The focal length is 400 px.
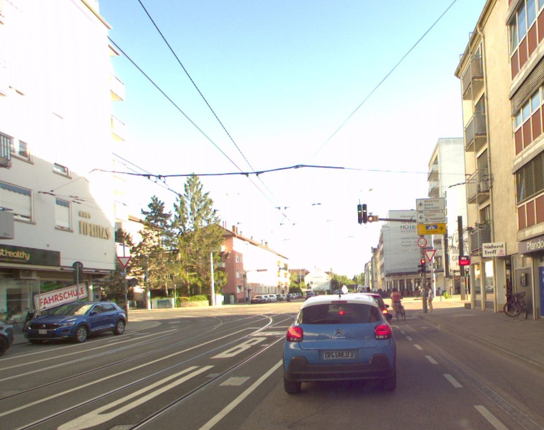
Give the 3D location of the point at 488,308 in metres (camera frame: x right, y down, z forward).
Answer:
(10.79, 4.45, 17.55)

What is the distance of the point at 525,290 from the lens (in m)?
13.6

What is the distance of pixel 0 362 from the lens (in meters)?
12.9

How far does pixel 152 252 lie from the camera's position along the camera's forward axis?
63.2m

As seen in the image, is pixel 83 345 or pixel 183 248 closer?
pixel 83 345

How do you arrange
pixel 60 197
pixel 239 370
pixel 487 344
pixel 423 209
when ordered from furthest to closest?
pixel 60 197
pixel 423 209
pixel 487 344
pixel 239 370

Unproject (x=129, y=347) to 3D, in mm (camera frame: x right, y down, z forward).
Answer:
(-4235, 4124, 13302)

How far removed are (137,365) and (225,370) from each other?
248cm

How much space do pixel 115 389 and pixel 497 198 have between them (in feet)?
54.0

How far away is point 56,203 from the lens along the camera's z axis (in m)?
23.7

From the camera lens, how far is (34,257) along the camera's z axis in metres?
21.7

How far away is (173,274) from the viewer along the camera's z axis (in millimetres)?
60592

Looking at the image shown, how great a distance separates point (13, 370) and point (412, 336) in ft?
34.0

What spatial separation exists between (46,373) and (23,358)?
4548 mm

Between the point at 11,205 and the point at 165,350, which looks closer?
the point at 165,350

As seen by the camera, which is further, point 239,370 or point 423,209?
point 423,209

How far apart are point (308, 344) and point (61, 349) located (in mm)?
12349

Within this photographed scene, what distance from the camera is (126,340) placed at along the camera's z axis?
52.3 feet

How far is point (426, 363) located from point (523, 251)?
8.03 meters

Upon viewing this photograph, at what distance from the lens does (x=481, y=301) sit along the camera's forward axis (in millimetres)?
18619

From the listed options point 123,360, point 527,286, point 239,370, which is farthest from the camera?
point 527,286

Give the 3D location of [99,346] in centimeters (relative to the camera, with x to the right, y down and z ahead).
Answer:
(-555, 446, 1467)

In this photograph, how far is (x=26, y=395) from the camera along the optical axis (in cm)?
720
